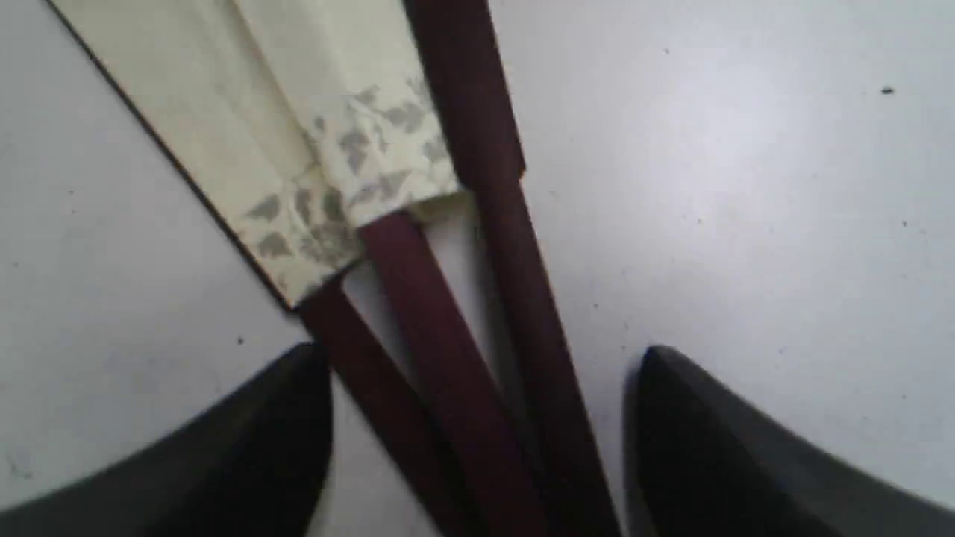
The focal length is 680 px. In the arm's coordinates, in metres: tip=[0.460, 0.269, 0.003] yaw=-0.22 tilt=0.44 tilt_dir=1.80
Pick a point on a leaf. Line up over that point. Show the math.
Leaf: pixel (263, 211)
Spot straight below the gripper: (488, 392)
Offset right in the image ~ -0.052 m
Offset up in the image ~ 0.034 m
Image right, in the arm's axes = (cos(yaw), sin(yaw)) = (cos(-0.22), sin(-0.22)) = (0.976, -0.218)
Image up, in the arm's axes = (-sin(yaw), cos(yaw)) = (0.218, 0.976)
Move = offset right * image right + offset up * image up = -0.052 * (0.976, -0.218) + 0.034 * (0.218, 0.976) = (-0.043, 0.045) m
New position = tip + move = (0.460, 0.269) + (-0.043, 0.045) = (0.417, 0.314) m
Distance to move = sqrt((-0.043)**2 + 0.045**2) = 0.062 m
Lined up before moving (within 0.02 m)? 0.062 >= 0.02, so no
